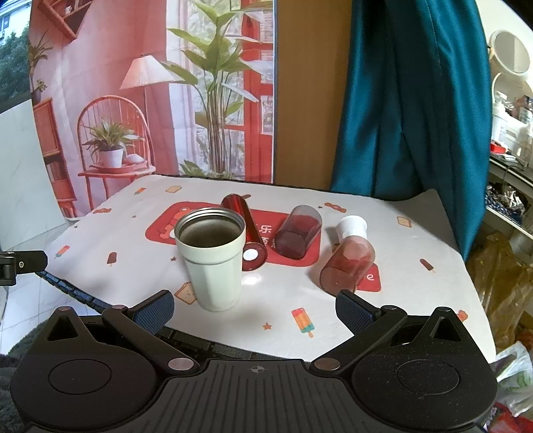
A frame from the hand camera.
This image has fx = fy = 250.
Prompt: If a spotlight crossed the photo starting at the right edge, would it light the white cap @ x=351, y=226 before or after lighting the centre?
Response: before

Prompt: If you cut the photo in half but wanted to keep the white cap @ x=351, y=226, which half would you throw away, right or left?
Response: left

